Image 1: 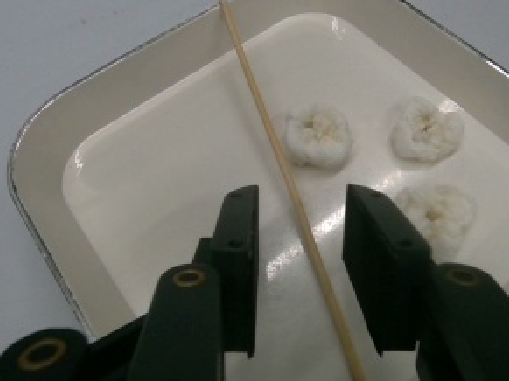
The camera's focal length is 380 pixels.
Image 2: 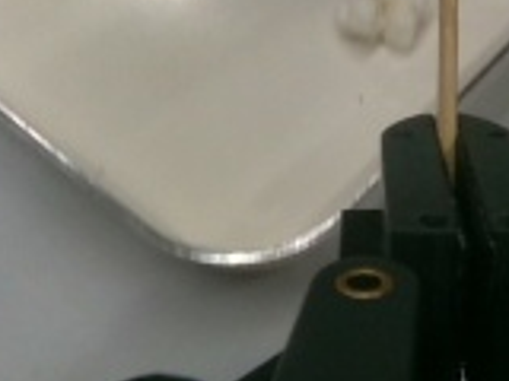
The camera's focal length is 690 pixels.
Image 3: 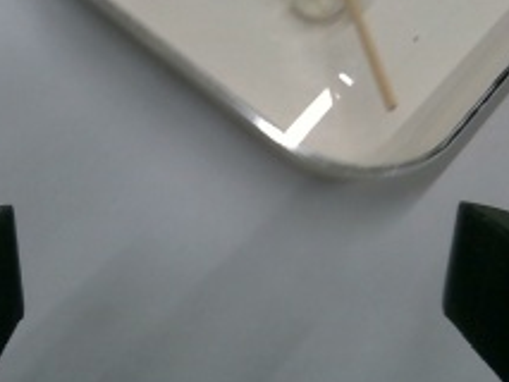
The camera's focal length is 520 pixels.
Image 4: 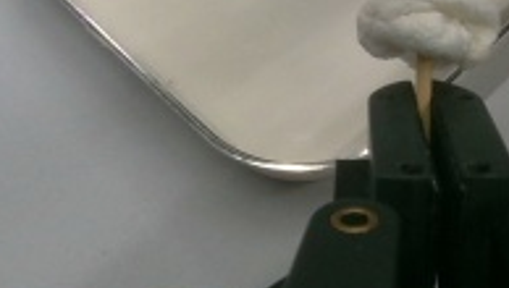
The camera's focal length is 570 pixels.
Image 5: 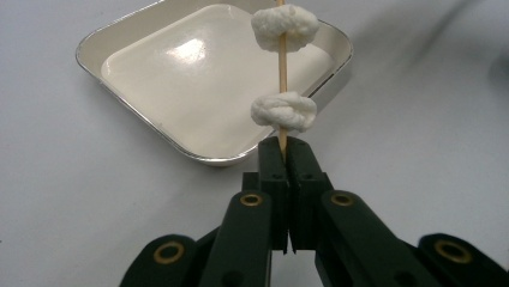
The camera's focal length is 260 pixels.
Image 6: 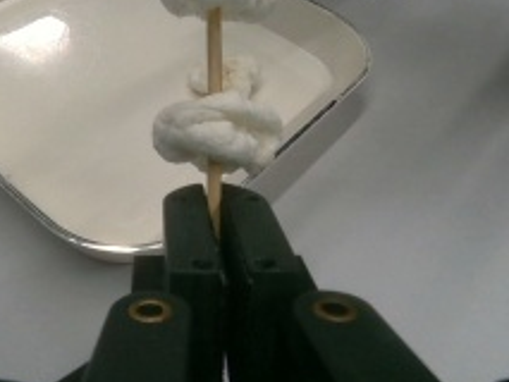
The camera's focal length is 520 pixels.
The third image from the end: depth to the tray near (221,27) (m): 0.180
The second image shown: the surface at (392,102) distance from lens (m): 0.184
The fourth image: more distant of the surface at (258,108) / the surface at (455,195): surface at (258,108)
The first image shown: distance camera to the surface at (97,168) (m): 0.138
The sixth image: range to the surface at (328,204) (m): 0.183
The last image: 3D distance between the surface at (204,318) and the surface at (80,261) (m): 0.083
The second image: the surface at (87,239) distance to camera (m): 0.171
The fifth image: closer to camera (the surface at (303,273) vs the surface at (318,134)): surface at (303,273)
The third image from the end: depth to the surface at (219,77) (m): 0.170
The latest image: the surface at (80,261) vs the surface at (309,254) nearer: surface at (80,261)
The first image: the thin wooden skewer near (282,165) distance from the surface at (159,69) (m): 0.061
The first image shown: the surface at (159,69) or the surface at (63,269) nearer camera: surface at (63,269)
